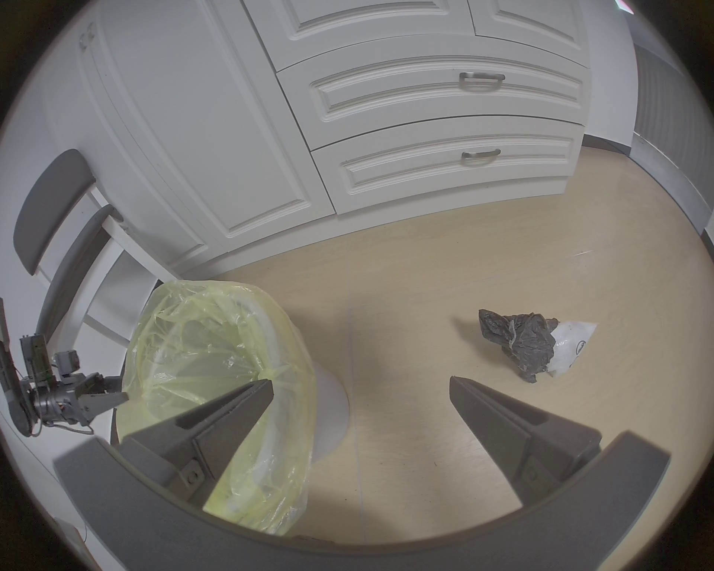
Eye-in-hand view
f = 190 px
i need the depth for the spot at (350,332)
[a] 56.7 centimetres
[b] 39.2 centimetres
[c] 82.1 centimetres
[b]

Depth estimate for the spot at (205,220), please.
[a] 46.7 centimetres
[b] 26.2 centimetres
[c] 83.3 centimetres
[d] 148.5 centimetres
[a]

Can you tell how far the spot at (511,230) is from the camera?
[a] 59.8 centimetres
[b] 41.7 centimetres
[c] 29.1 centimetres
[b]

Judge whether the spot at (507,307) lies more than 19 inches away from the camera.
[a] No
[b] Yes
[a]

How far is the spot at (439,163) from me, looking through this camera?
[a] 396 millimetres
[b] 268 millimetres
[a]

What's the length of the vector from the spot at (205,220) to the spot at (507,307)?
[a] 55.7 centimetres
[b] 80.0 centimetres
[b]

